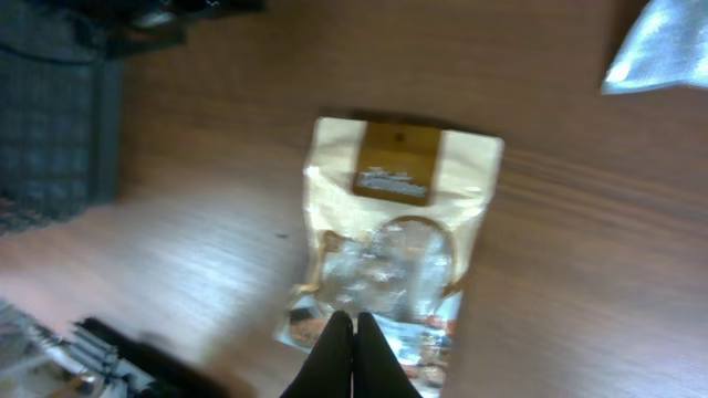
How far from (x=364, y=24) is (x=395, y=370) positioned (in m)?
0.323

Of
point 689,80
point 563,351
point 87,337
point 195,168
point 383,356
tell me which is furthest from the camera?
point 87,337

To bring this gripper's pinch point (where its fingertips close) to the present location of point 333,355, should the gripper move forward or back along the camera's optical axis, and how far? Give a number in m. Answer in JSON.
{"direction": "back", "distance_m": 0.026}

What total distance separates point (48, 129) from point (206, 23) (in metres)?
0.206

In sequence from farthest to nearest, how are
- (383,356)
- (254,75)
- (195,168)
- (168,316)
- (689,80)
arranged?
(168,316) > (195,168) > (254,75) > (689,80) > (383,356)

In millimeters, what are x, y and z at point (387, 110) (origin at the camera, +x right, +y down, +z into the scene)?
(33, -79, 323)

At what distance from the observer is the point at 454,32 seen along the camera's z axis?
294 millimetres

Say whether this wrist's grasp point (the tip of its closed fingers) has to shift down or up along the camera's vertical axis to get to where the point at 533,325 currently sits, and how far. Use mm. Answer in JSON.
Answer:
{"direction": "down", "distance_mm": 68}

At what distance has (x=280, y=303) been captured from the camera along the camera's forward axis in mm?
388

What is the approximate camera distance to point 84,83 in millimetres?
410

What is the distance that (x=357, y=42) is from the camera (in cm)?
32.9

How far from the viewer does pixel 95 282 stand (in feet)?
1.704

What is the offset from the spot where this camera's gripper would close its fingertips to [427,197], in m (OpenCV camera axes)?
(0.059, -0.035, 0.181)

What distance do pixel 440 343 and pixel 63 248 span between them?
0.573 meters

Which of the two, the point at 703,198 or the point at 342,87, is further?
the point at 342,87

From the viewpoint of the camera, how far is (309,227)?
36.5 centimetres

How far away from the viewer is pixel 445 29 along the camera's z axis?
29.7cm

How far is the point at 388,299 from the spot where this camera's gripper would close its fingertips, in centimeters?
21.4

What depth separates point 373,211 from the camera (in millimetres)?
293

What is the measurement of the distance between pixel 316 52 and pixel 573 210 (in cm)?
26.3

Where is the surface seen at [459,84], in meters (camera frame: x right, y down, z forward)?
(0.090, -0.094, 0.296)

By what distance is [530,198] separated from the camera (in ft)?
0.922

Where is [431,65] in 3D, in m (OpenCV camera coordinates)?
(0.069, -0.112, 0.304)

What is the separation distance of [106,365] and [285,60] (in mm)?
464

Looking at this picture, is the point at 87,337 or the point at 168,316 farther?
the point at 87,337

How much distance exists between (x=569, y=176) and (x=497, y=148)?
0.191 ft

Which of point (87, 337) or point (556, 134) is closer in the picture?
point (556, 134)
